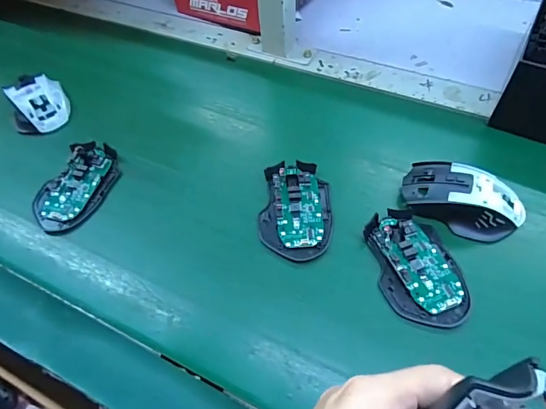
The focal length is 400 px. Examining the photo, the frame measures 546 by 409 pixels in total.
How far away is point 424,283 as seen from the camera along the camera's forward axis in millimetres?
356

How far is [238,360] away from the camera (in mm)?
340

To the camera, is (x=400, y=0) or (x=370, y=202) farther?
(x=400, y=0)

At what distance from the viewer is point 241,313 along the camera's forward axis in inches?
14.33

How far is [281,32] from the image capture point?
21.21 inches

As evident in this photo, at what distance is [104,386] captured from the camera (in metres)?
0.33

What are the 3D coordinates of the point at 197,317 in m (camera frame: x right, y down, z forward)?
(-0.068, 0.103, 0.364)

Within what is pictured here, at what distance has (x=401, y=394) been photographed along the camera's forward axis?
0.17 meters

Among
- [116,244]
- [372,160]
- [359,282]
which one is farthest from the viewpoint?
[372,160]

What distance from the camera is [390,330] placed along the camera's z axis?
33.6cm

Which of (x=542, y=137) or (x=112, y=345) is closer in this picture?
(x=112, y=345)

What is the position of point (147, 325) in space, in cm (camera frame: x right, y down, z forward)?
(-11.2, 10.8, 35.9)

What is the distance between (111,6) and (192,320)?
590 millimetres

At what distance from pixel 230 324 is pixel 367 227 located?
0.16 m

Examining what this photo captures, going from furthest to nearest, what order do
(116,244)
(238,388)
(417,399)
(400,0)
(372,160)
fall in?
(400,0) > (372,160) > (116,244) > (238,388) > (417,399)

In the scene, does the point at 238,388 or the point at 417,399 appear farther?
the point at 238,388

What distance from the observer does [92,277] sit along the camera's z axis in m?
0.39

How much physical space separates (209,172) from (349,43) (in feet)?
0.98

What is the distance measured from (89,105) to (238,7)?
25.3 cm

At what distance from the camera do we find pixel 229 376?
0.33m

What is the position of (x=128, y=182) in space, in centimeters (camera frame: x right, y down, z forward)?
(-16.3, -2.5, 45.5)

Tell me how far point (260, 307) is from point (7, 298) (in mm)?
243

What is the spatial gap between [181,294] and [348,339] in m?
0.16
